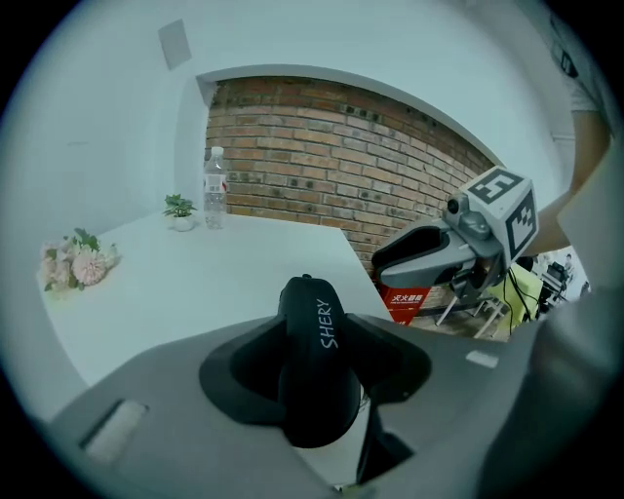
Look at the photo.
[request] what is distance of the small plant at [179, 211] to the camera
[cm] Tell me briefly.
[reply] About 31.1 centimetres from the camera.
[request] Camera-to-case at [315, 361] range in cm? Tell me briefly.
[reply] 8.3 centimetres, roughly.
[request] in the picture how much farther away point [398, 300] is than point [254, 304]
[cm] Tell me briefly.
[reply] Just about 56.9 centimetres.
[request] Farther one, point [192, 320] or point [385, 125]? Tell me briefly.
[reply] Point [385, 125], it's more distant.
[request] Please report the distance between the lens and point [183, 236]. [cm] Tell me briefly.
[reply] Close to 30.8 centimetres.
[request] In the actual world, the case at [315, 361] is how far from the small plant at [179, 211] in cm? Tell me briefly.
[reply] Roughly 46.3 centimetres.
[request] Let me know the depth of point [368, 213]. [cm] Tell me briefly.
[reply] Maybe 75.6 centimetres.
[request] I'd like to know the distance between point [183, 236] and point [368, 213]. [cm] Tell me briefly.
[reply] 78.6 centimetres
